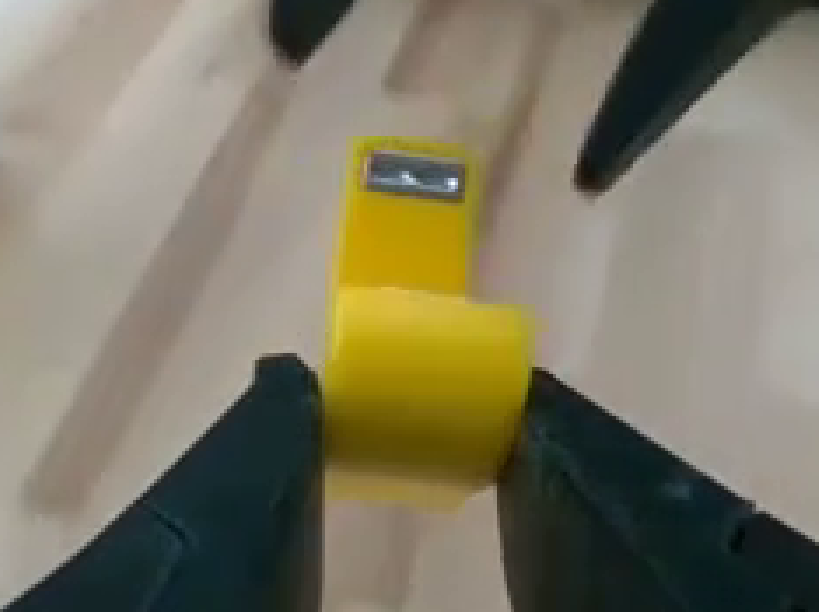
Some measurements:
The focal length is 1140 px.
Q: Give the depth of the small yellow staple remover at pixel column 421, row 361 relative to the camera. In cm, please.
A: About 9.8 centimeters
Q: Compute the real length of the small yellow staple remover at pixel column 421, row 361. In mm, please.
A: About 37 millimeters
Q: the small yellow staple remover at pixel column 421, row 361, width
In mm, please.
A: About 18 millimeters
